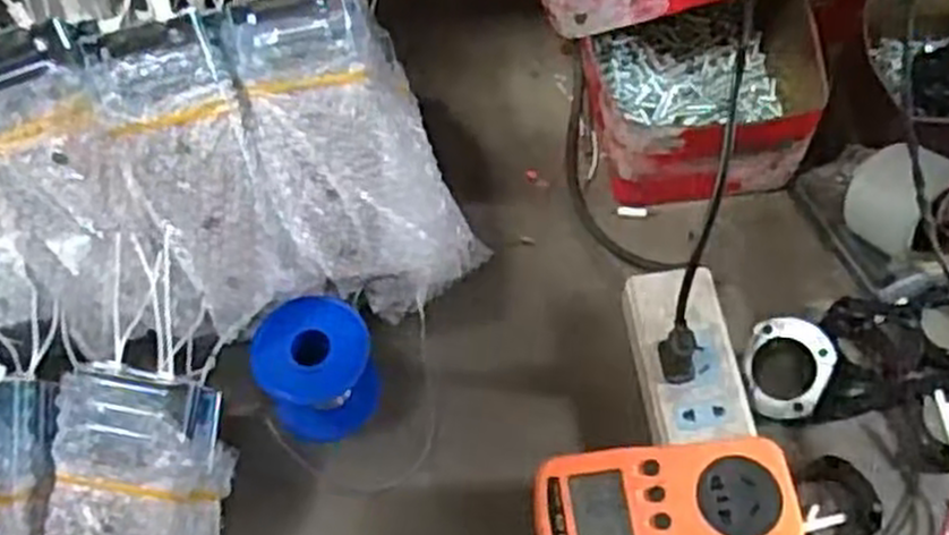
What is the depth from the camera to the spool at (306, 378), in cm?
52.7
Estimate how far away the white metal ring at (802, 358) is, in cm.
52.7
